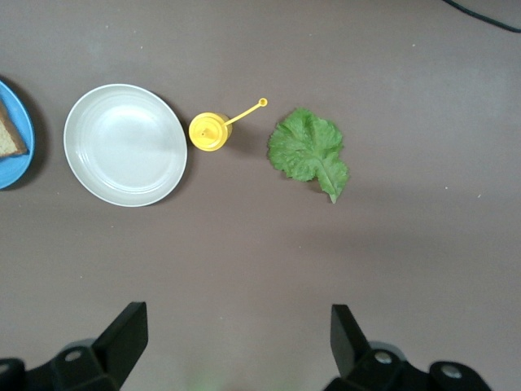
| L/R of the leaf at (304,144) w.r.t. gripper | Right |
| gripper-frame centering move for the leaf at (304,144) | Right by 0.085 meters, up by 0.104 meters |
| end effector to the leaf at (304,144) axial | 0.374 meters |
